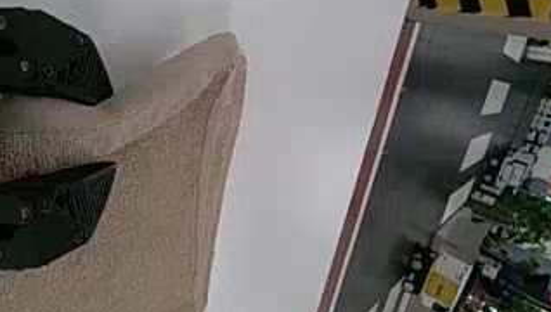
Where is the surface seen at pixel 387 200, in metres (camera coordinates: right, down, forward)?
(1.061, 0.420, 3.729)

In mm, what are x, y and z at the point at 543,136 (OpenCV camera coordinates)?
(8079, -623, 12020)

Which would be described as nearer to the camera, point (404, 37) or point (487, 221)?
point (404, 37)

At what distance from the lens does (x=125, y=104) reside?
0.187 m

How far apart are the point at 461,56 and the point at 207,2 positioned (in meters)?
4.390

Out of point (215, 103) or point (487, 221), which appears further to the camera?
point (487, 221)

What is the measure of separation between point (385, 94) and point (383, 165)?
750 millimetres

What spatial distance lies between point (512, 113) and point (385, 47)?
946.9 cm

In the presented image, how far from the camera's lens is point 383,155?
10.577 feet

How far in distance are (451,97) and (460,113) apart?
2.270 feet

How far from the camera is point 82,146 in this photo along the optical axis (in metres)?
0.167

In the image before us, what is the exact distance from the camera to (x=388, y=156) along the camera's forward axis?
333.7 centimetres

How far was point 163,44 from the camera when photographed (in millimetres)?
218

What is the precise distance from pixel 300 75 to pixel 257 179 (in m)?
0.102

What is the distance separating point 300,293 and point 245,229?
200 mm

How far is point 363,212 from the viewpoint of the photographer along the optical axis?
330.3 centimetres

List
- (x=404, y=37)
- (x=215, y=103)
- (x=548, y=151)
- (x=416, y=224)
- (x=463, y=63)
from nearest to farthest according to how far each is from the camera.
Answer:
(x=215, y=103) < (x=404, y=37) < (x=463, y=63) < (x=416, y=224) < (x=548, y=151)

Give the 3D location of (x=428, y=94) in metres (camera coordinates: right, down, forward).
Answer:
(1.426, -0.581, 3.619)

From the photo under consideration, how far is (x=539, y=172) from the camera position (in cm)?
1213.6

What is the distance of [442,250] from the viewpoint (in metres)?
5.788

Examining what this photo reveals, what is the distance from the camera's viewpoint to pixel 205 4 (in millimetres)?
231

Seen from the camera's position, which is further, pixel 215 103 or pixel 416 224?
pixel 416 224

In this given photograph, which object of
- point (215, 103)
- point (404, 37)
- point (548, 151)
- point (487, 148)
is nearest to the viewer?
point (215, 103)
